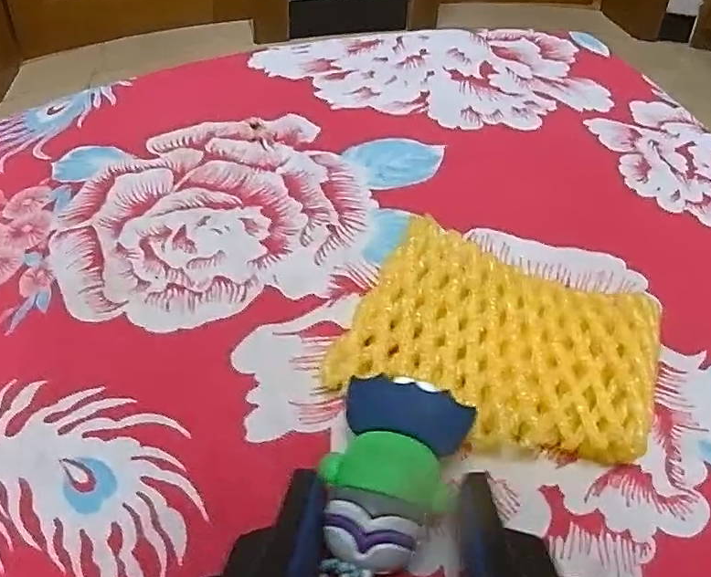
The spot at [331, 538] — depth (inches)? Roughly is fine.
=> It's about 4 inches away.
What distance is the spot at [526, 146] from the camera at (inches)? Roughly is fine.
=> 9 inches from the camera.
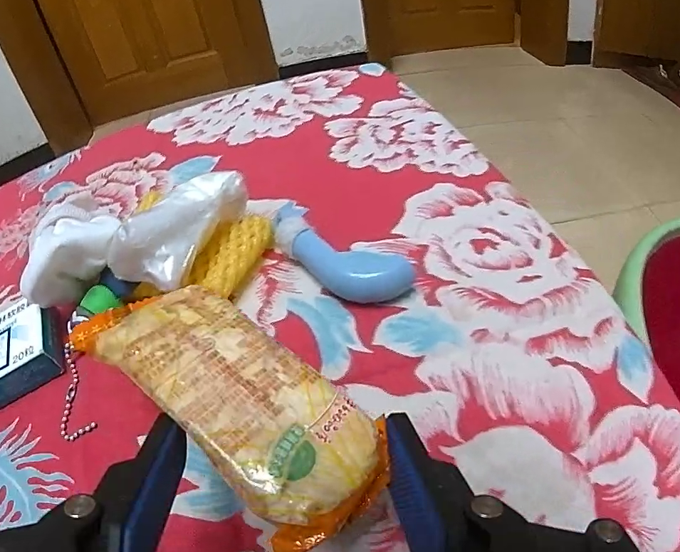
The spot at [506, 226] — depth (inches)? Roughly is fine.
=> It's about 8 inches away.
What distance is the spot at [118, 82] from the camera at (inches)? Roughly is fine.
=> 63 inches from the camera.
